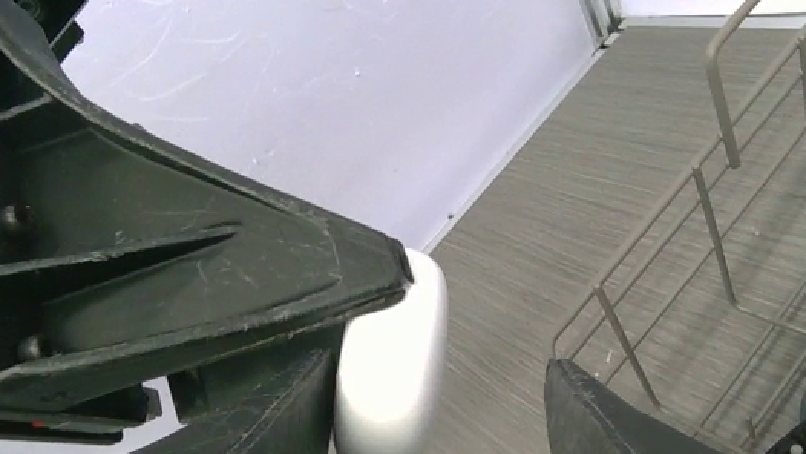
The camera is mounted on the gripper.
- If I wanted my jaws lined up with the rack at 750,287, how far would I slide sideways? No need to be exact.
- right 0.22m
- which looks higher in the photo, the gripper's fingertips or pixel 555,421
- the gripper's fingertips
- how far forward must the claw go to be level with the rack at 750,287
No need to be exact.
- 0.20m
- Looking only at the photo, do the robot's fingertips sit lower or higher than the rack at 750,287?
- lower
